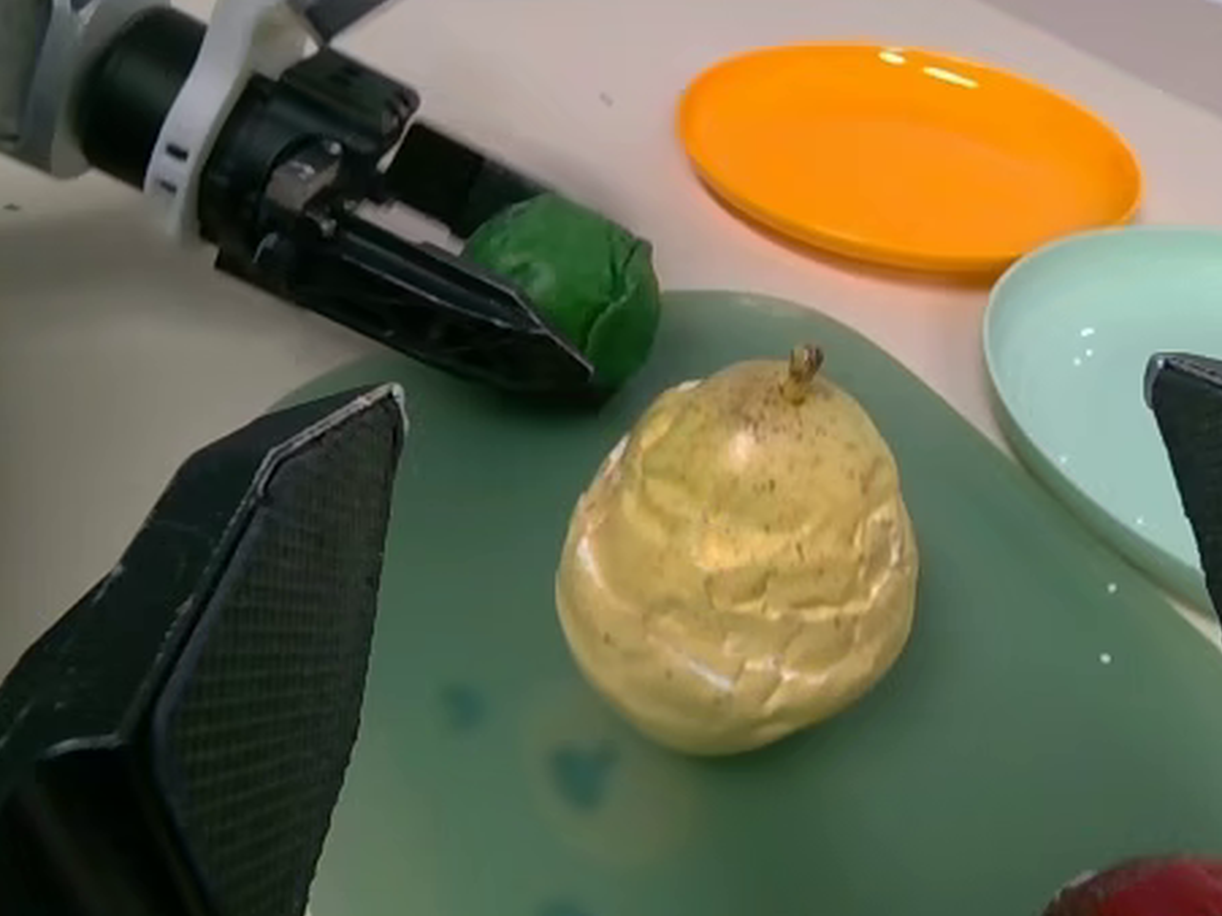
- The yellow pear: how wide in millimeters? Just the number.
= 70
- which is nearer, the yellow pear or the orange plate
= yellow pear
